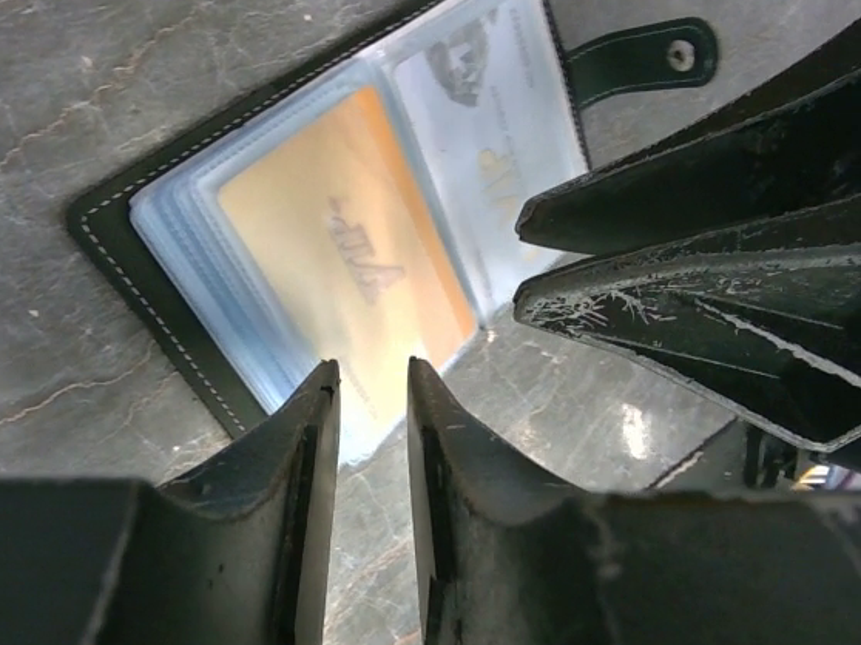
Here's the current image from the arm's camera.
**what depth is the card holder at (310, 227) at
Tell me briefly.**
The camera is separated from the card holder at (310, 227) by 15.5 centimetres.

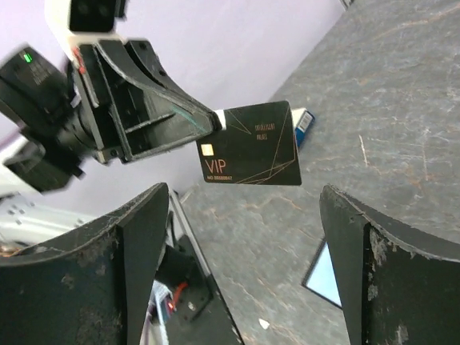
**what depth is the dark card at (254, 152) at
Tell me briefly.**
The camera is separated from the dark card at (254, 152) by 21.0 centimetres.

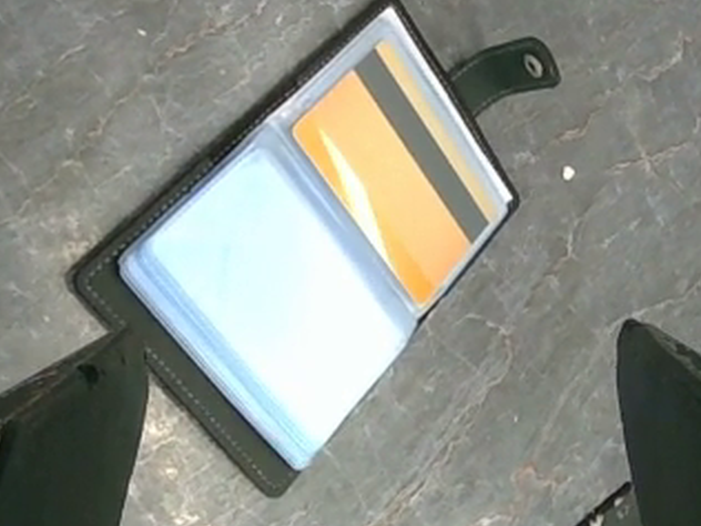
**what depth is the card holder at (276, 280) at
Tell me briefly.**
The camera is separated from the card holder at (276, 280) by 28.9 centimetres.

